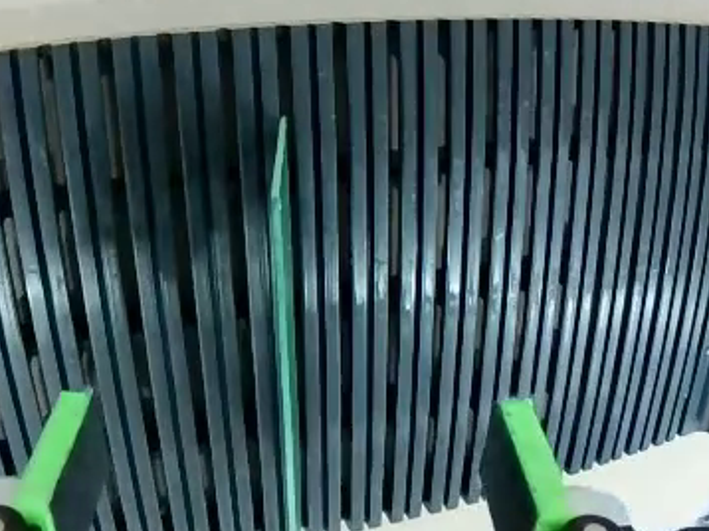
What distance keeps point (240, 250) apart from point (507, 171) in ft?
0.28

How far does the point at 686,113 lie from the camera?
0.23 m

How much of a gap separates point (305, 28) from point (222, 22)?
29mm

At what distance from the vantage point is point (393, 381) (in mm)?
237

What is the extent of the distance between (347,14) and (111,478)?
16.8 centimetres

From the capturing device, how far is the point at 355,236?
0.688ft

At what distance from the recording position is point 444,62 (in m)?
0.20

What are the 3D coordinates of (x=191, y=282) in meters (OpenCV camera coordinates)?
(-0.047, 0.005, 0.202)

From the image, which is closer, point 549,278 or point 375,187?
point 375,187

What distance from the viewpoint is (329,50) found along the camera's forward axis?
189 mm

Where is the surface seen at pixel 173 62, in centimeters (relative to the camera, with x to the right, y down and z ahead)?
(-4.8, -5.4, 17.9)

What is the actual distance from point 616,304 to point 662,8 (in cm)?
11.4

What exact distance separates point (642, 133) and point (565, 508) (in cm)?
17.0

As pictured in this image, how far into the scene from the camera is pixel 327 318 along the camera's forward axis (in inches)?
8.53

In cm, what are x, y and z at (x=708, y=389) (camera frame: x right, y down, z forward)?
(16.0, 5.8, 29.1)

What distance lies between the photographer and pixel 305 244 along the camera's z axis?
206mm

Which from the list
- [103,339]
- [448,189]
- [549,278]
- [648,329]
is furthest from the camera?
[648,329]

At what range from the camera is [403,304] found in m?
0.22

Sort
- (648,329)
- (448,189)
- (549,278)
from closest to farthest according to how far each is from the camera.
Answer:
(448,189), (549,278), (648,329)

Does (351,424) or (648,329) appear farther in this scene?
(648,329)

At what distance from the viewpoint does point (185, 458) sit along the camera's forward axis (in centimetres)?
22.1

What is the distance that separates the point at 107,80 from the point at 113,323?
7.0 cm

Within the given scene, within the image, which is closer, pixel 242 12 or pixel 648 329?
pixel 242 12
